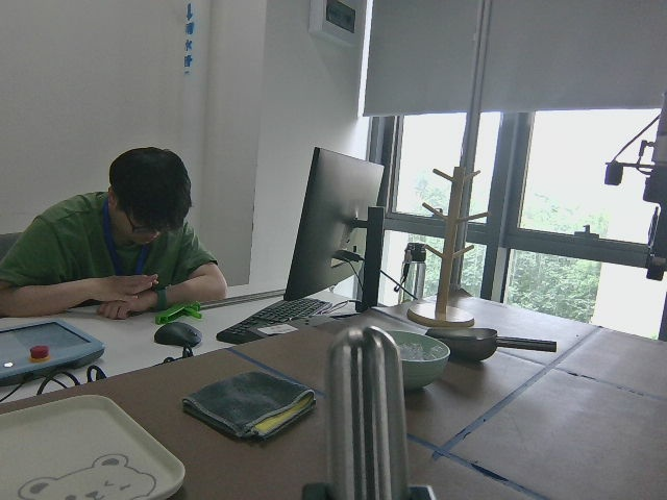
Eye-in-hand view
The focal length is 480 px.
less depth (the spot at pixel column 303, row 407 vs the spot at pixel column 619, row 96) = spot at pixel column 303, row 407
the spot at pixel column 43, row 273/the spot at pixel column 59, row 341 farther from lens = spot at pixel column 43, row 273
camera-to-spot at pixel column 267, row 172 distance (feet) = 8.1
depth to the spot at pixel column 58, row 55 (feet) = 7.2
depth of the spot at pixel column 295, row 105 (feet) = 8.4
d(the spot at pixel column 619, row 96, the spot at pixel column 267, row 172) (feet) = 5.6
